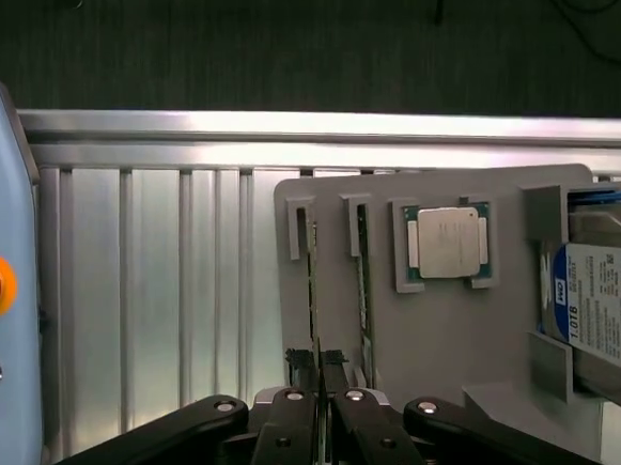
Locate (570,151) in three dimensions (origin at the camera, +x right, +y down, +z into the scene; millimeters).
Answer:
(174, -55, 285)

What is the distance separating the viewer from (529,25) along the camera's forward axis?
1.145m

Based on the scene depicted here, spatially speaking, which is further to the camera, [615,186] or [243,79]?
[243,79]

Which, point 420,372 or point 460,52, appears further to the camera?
point 460,52

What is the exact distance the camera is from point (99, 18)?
108.2 centimetres

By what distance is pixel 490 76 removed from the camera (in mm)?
1135

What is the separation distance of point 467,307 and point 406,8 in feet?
3.534

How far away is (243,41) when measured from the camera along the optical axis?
1.099 m

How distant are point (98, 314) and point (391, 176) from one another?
0.213m

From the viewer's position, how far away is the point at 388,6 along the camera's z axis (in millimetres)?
1120

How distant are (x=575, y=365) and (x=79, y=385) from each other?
0.308m

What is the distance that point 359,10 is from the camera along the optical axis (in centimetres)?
111.5

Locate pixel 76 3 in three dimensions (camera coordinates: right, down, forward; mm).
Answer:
(-615, -601, 1079)

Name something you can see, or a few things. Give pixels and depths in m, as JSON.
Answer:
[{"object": "silver processor", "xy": [449, 242], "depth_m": 0.260}, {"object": "ram", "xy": [313, 283], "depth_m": 0.266}]

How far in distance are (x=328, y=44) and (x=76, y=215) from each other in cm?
99.1

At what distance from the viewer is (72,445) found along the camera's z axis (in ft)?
0.903

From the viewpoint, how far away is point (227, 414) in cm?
9.6

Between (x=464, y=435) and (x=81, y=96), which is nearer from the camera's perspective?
(x=464, y=435)
